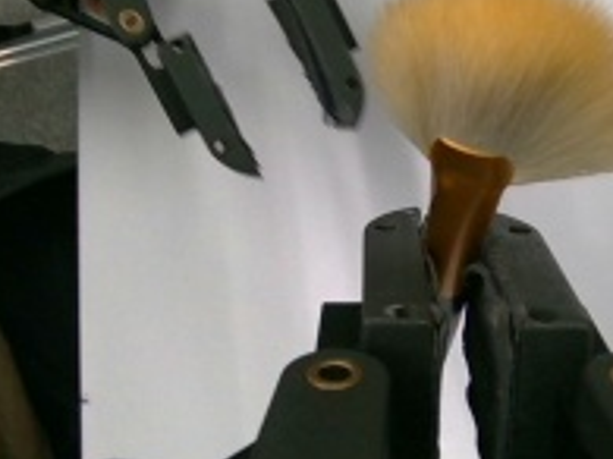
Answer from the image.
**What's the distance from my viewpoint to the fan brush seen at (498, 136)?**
8.1 cm

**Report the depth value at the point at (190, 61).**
17.3 cm

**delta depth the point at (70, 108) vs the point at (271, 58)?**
91.3 cm

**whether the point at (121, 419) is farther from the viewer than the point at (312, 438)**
yes

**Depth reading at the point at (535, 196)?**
25.9 cm

